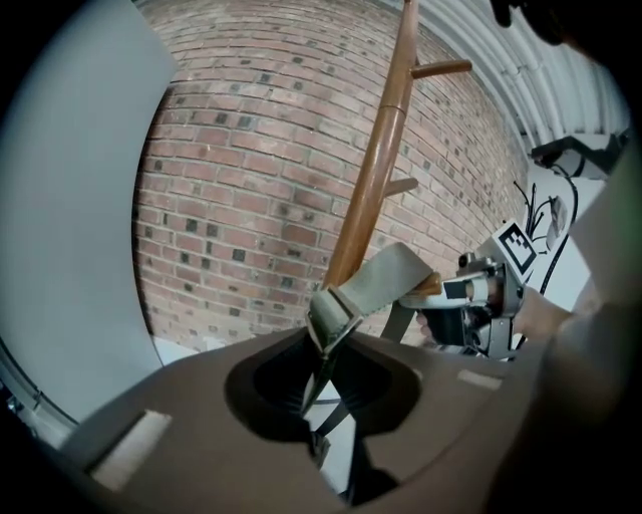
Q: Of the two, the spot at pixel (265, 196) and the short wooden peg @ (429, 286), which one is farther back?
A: the spot at pixel (265, 196)
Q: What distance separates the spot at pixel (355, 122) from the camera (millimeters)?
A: 387 mm
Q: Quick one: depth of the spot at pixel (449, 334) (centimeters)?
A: 15 cm
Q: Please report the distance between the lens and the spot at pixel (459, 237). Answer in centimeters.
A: 62 cm
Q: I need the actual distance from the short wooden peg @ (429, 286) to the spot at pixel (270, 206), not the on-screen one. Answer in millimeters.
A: 440 mm
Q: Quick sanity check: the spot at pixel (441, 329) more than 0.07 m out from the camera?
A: yes
